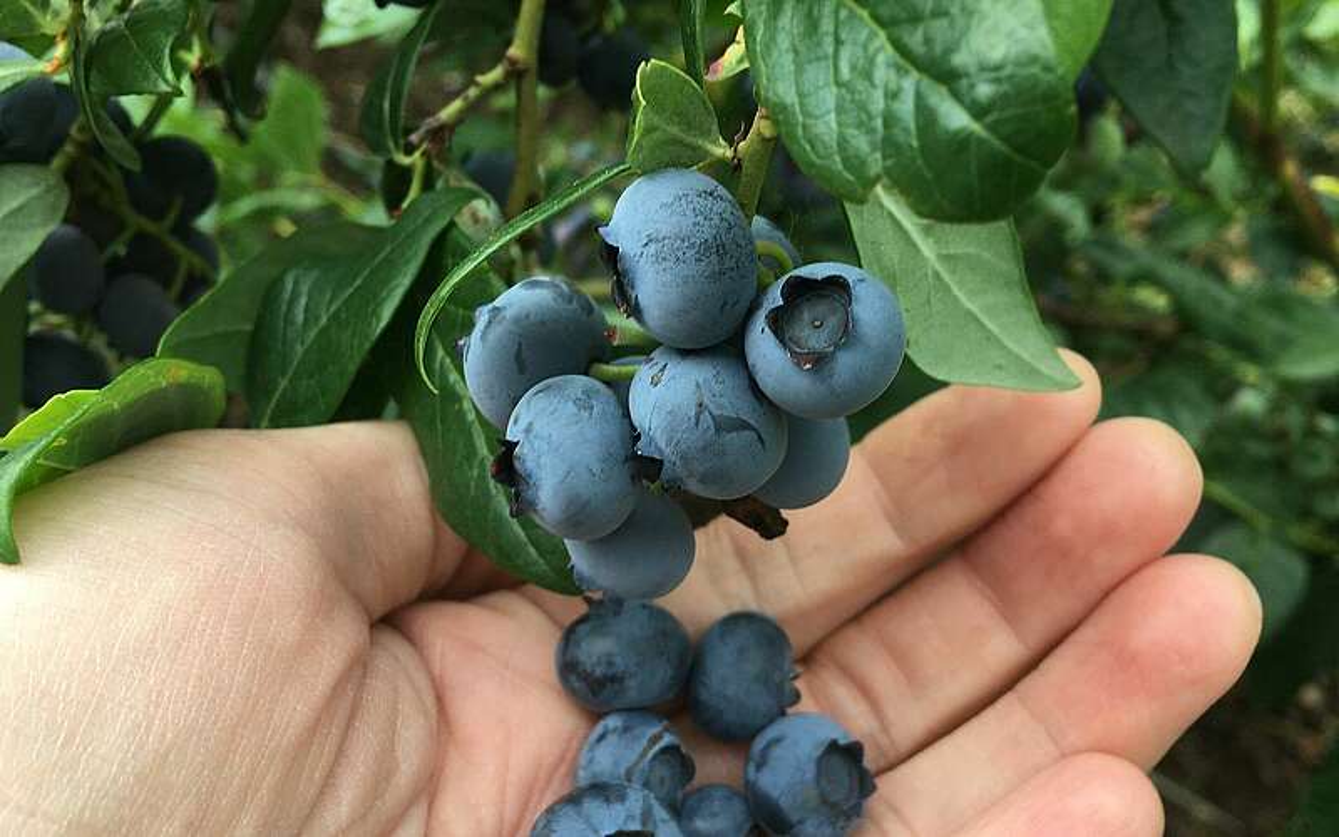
Query: Looking at the blueberry at pixel (682, 258), how wide is it in inches?
Result: Around 0.7 in.
Query: I'd like to know the distance between the green leaf at pixel (471, 464) and the blueberry at pixel (682, 258). Report lengths in inches.
Result: Around 2.3 in.
Query: How far into the scene is the green leaf at pixel (471, 464), counting from the camera in inches?
Result: Around 8.4 in.
